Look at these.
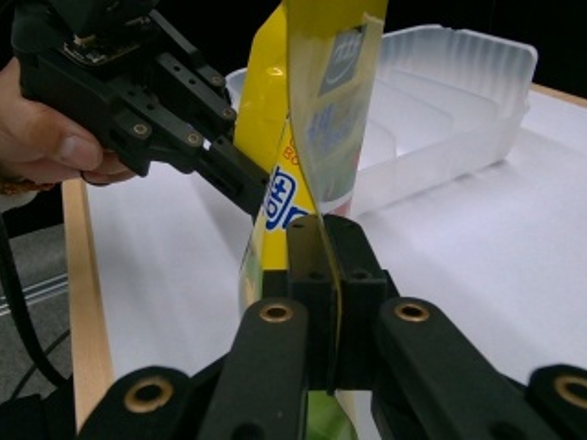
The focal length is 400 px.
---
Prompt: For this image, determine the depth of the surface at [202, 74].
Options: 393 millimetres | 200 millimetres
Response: 200 millimetres

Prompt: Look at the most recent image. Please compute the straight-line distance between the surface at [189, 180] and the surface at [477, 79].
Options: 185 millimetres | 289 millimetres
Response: 289 millimetres

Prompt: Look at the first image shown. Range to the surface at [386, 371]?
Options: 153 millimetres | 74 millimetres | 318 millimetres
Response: 74 millimetres

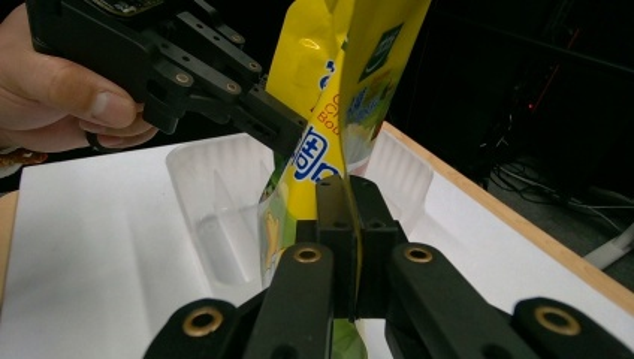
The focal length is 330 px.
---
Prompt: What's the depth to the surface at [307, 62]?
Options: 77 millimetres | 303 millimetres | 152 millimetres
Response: 152 millimetres

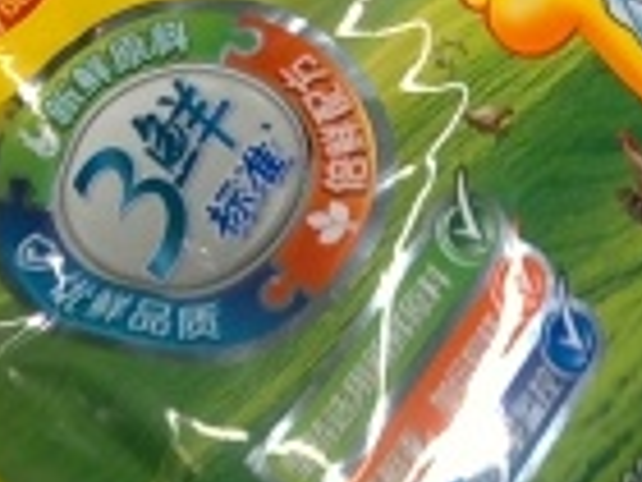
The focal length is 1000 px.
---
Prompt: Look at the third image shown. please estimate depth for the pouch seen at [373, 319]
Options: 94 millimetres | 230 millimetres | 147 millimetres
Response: 94 millimetres

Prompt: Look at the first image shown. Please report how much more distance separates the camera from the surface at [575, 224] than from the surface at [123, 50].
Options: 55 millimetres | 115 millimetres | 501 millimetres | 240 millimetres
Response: 115 millimetres

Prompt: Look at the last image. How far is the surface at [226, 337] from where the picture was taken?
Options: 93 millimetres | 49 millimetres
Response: 93 millimetres

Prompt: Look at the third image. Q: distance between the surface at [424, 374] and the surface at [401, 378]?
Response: 2 millimetres.

